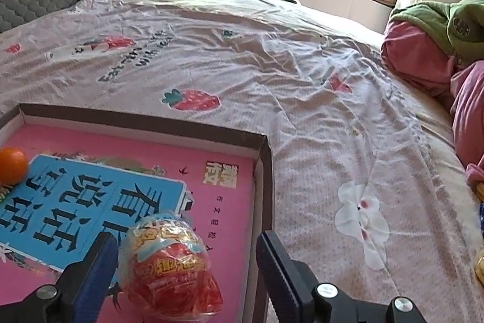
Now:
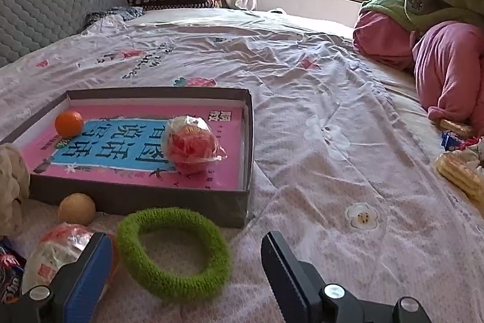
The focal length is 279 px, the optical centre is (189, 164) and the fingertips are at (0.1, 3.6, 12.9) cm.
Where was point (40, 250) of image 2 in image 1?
out of view
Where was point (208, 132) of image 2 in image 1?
[196, 268]
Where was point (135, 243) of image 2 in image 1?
out of view
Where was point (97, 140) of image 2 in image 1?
[41, 202]
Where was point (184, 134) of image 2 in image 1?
[153, 275]
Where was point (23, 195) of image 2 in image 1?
out of view
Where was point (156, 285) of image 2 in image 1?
out of view
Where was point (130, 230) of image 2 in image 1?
out of view
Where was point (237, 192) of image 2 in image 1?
out of view
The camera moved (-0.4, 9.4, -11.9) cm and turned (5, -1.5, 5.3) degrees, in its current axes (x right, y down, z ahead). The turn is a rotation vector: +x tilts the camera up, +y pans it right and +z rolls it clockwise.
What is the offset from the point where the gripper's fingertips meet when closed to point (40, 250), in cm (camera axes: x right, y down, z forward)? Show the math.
Match in image 1: out of view, so can't triangulate
Depth by eye ≈ 14.3 cm
Right of the camera ≈ -8.8 cm
Down from the camera ≈ 5.1 cm
Offset = (right, down, depth) - fingertips = (-8.8, 5.1, 14.3) - (0.1, 3.6, 12.9) = (-8.9, 1.5, 1.4) cm
Is that point where the fingertips would close? no
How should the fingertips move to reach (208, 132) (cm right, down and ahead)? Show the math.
Match in image 1: (196, 268)
Lens distortion: small
Without the rotation = (196, 268) rotated by (-5, 1.5, -5.3) degrees = (215, 295)
Shift in y = 295 - 132 = 163 px
Pixels from centre = 295 - 164 = 131 px
Depth = (focal length * move down - pixels from centre * move ahead) / shift = (279 * 9.4 - 131 * (-11.9)) / 163 = (2622.6 - (-1558.9)) / 163 = 4181.5 / 163 = 25.7 cm
Right of the camera = (x - centre x) * depth / focal length = (208 - 189) * 25.7 / 279 = 1.8 cm
Down from the camera = (y - centre y) * depth / focal length = (132 - 164) * 25.7 / 279 = -2.9 cm
Offset = (right, down, depth) - fingertips = (1.8, -2.9, 25.7) - (0.1, 3.6, 12.9) = (1.7, -6.5, 12.8) cm
Is that point where the fingertips would close? no
